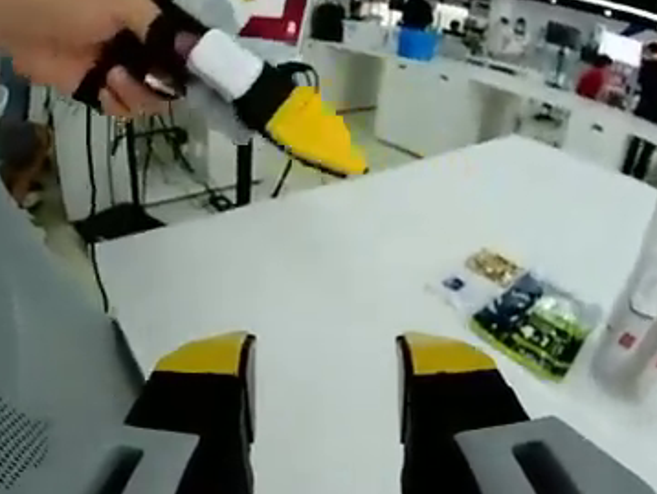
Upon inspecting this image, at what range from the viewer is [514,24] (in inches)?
182.69

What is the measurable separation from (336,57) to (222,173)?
6.608 feet

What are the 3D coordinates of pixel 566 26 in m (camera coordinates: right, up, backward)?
(3.444, 2.922, -4.084)

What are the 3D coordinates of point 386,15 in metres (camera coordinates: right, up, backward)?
(0.842, 3.226, -4.732)

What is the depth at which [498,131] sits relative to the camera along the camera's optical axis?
3028mm

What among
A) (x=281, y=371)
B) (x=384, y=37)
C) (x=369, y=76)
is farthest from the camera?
(x=369, y=76)

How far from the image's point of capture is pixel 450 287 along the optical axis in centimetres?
41.6

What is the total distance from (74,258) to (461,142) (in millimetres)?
2586

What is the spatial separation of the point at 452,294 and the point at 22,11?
17.43 inches

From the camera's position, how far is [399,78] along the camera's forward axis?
274.9 cm

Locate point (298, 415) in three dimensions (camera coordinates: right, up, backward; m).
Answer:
(-0.021, -0.126, -0.268)

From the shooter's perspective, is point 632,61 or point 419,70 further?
point 632,61

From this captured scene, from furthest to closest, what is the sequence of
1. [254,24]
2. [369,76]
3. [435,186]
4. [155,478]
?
[369,76]
[435,186]
[254,24]
[155,478]

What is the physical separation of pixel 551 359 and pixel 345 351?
0.197 meters

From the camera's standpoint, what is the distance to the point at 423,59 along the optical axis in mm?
2789

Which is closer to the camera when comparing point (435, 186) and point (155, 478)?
point (155, 478)

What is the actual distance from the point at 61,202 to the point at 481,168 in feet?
6.473

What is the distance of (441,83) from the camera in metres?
2.529

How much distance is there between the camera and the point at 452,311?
0.381 meters

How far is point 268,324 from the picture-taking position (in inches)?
13.51

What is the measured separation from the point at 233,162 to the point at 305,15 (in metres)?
1.608

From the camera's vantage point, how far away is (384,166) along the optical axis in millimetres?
2623

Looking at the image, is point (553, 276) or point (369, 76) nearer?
point (553, 276)
